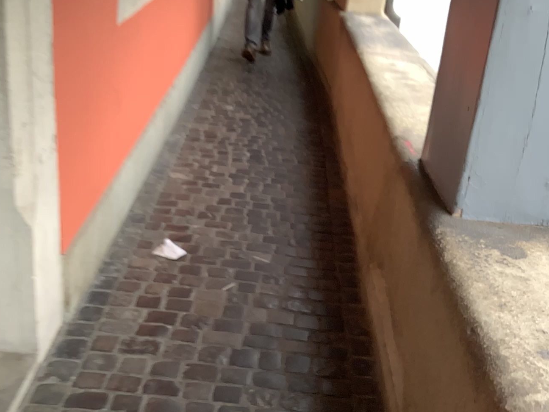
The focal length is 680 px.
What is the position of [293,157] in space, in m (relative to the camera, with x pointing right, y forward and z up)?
(0.12, 4.26, 0.30)

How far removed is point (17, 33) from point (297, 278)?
1486 millimetres

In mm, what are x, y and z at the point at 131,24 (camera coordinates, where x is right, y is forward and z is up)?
(-597, 2917, 759)

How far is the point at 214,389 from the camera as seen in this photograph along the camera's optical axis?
2066 millimetres

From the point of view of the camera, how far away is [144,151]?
3509 mm

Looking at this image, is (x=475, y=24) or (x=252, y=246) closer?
(x=475, y=24)

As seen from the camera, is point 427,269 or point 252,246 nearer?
point 427,269

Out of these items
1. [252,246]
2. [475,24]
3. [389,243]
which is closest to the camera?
[475,24]

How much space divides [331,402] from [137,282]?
97 cm

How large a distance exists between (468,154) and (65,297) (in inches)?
53.2

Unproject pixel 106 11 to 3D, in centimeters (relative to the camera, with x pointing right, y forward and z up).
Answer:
(-58, 242, 67)

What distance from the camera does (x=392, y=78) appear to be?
347 centimetres

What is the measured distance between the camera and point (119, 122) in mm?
2800

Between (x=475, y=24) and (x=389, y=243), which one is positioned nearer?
(x=475, y=24)

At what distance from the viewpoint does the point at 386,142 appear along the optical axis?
9.13ft

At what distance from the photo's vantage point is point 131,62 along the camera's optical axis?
9.78ft

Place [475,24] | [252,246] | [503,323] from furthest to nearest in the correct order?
[252,246], [475,24], [503,323]

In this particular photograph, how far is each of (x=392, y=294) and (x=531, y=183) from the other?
0.64 meters

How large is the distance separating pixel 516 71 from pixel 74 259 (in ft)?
4.90

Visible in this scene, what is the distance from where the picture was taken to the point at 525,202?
6.05 ft

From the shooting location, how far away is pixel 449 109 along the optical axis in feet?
6.47

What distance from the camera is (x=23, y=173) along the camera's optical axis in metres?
1.89

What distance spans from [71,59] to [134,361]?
95 centimetres
